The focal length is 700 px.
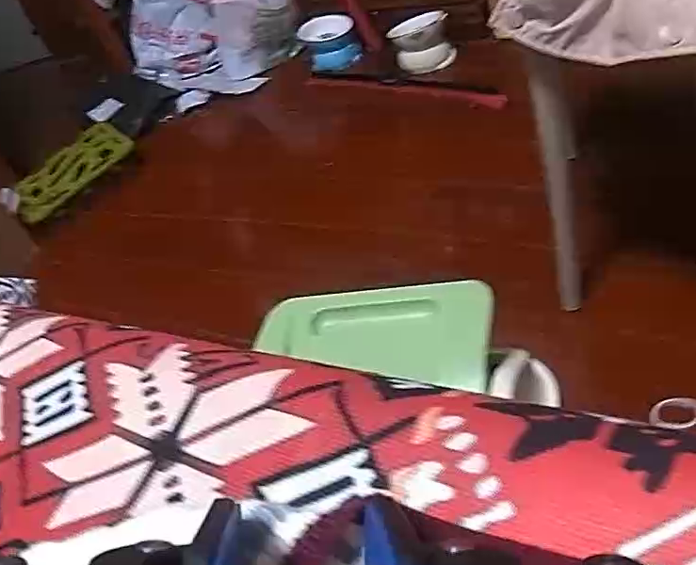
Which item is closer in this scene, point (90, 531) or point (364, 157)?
point (90, 531)

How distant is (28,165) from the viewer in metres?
1.84

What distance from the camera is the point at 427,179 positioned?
3.799 ft

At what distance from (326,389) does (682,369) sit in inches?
25.67

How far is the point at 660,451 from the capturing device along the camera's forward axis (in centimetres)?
15.8

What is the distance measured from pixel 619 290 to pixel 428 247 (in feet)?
0.99

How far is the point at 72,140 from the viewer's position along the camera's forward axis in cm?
182.6

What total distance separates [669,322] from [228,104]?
3.903 feet

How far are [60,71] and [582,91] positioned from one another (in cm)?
199.0

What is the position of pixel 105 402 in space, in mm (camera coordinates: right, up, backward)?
(-88, -43, -239)

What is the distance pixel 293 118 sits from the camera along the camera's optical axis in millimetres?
1477

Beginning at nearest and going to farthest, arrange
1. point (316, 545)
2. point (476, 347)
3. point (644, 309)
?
point (316, 545), point (476, 347), point (644, 309)

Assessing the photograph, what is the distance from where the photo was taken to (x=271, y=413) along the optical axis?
0.687ft

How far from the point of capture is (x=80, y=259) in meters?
1.39

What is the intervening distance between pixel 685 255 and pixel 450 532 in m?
0.80

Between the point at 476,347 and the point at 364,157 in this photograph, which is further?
the point at 364,157

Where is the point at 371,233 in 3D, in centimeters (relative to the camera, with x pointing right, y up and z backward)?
(3.7, 7.9, -111.4)

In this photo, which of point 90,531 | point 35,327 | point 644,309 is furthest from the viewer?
point 644,309

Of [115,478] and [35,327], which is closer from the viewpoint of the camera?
[115,478]

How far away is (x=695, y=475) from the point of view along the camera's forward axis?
0.492 feet

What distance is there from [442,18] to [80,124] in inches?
43.15

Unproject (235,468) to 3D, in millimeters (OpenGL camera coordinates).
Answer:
(-33, -55, -199)

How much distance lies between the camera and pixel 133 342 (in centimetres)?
25.9
